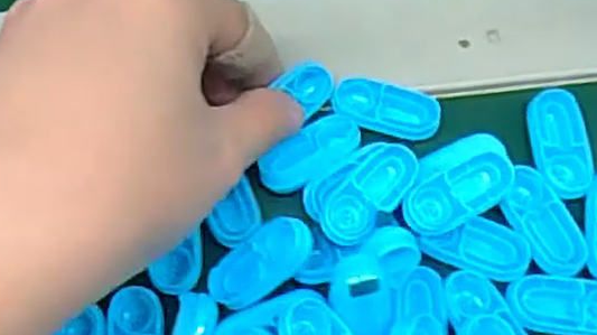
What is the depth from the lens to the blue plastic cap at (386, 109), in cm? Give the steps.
Edge pixels: (332, 93), (439, 124)
Physical size parallel to the image plane ≈ 3.5 cm
Size in pixels = sqrt((439 - 332)^2 + (124 - 93)^2) = 111 px
Focal length ≈ 820 px
Distance = focal length * physical size / size in pixels = 820 * 3.5 / 111 = 25.9 cm
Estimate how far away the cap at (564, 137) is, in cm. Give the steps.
Edge pixels: (547, 89), (573, 198)
Physical size parallel to the image plane ≈ 3.5 cm
Size in pixels = sqrt((573 - 547)^2 + (198 - 89)^2) = 112 px
Distance = focal length * physical size / size in pixels = 820 * 3.5 / 112 = 25.6 cm
